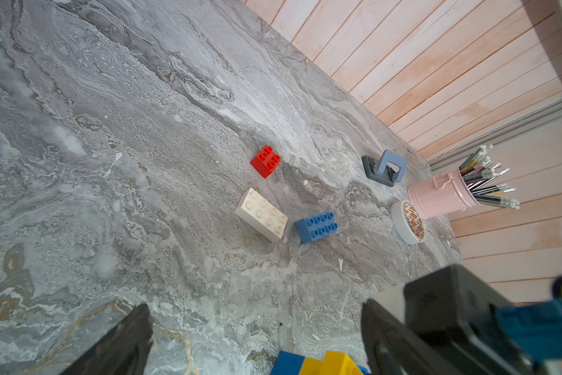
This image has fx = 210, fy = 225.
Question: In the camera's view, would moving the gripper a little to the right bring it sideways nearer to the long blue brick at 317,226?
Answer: yes

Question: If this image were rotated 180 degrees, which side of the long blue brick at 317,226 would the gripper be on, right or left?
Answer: right

